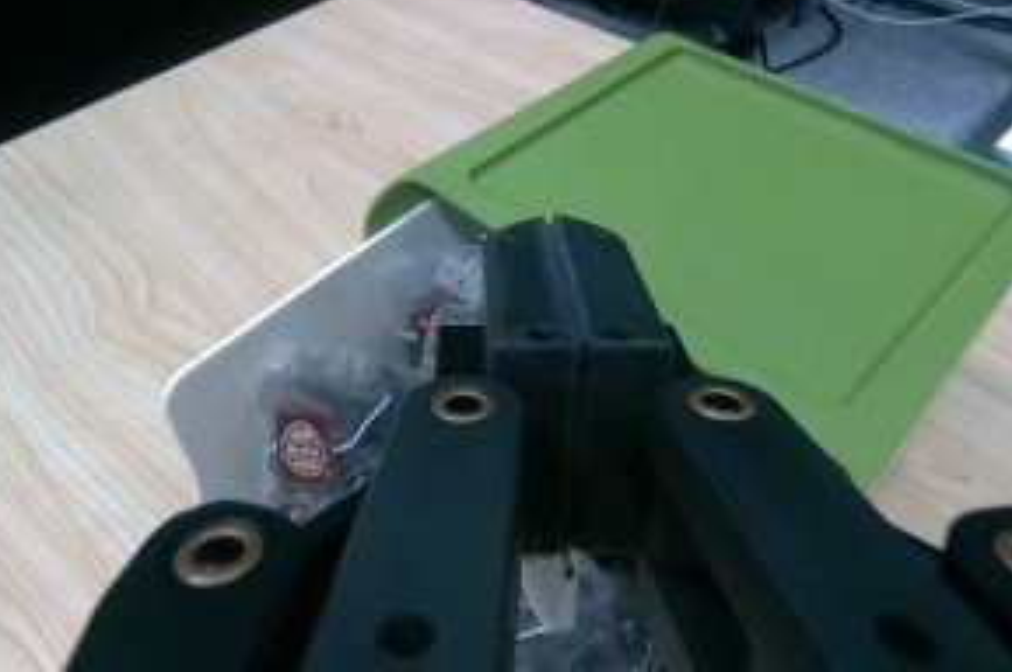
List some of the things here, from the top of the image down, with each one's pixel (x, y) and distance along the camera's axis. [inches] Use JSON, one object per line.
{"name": "white plastic bin", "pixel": [362, 299], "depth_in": 8.8}
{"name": "clear plastic bag", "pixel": [330, 414], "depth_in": 7.8}

